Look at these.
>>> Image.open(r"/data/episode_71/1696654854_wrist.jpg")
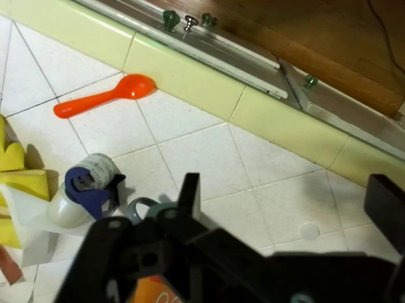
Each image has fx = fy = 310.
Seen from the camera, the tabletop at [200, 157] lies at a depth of 0.446 meters.
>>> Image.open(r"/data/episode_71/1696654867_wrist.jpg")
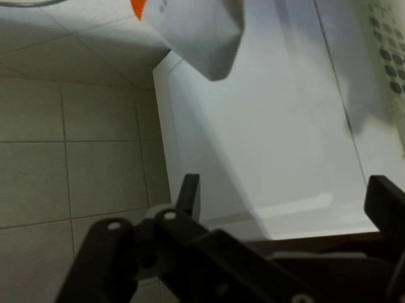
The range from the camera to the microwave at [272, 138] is 0.259 meters.
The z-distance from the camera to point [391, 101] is 0.186 meters.
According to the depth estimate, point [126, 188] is 0.483 meters from the camera.
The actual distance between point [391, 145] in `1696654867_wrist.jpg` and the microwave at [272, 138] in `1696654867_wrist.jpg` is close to 0.097 meters.
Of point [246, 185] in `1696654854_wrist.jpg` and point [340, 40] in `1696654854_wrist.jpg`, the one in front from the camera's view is point [246, 185] in `1696654854_wrist.jpg`.
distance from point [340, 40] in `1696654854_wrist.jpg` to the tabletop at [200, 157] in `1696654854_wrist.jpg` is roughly 0.954 meters
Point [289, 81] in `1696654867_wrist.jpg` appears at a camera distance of 0.245 meters.
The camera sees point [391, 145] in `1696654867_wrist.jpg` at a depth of 0.179 meters.
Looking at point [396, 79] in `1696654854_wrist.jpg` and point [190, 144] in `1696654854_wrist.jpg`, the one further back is point [396, 79] in `1696654854_wrist.jpg`.
